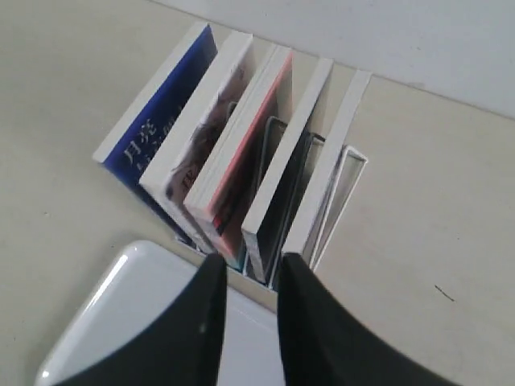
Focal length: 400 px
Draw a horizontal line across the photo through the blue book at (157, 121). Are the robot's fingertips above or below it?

Below

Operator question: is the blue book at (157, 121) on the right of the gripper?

No

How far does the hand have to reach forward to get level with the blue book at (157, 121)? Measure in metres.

0.183 m

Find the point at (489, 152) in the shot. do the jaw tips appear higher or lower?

Lower

